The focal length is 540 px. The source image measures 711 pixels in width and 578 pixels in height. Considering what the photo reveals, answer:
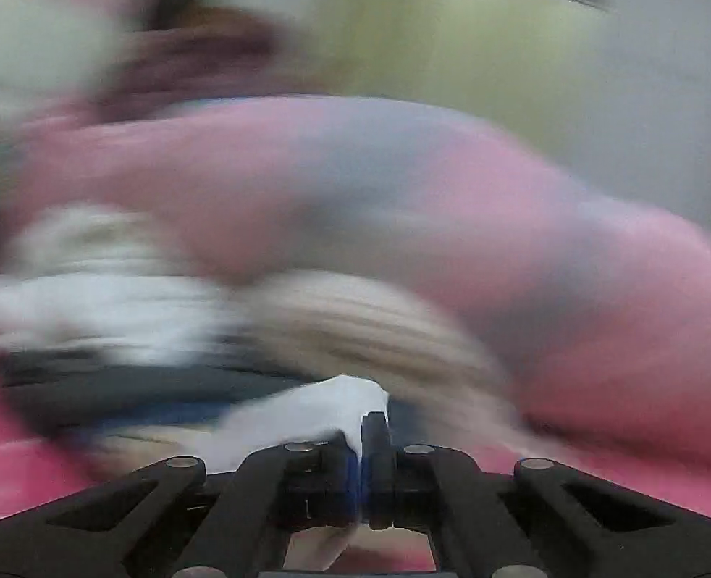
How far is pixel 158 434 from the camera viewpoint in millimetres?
284

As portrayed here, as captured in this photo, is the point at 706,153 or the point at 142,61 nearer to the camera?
the point at 142,61

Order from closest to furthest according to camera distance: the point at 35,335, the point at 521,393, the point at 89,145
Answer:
the point at 35,335 → the point at 89,145 → the point at 521,393

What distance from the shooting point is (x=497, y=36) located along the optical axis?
189.7 cm

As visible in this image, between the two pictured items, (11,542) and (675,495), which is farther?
(675,495)

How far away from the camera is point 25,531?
0.064 m

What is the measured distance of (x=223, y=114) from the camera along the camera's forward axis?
528 mm

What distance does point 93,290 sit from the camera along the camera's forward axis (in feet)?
1.359

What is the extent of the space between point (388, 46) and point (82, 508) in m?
2.151

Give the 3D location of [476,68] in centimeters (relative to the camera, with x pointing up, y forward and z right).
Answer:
(84.6, 193.1, 45.9)

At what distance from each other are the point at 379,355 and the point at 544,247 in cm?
26.4

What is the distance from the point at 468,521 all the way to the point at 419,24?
2.150m

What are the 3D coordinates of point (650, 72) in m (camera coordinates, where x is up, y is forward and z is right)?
(1.008, 2.105, 1.360)

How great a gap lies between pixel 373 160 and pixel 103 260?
276 millimetres

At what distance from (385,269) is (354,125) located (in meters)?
0.153

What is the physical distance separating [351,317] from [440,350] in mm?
70

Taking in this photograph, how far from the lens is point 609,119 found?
218.7 centimetres

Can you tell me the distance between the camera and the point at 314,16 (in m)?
1.928

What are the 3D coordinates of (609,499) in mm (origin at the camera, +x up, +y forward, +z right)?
(-35, 79, 42)

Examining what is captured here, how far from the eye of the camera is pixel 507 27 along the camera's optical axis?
1.884 m

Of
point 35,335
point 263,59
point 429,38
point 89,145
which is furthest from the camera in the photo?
point 429,38

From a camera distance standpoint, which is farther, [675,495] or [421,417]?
[675,495]

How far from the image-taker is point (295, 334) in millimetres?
367
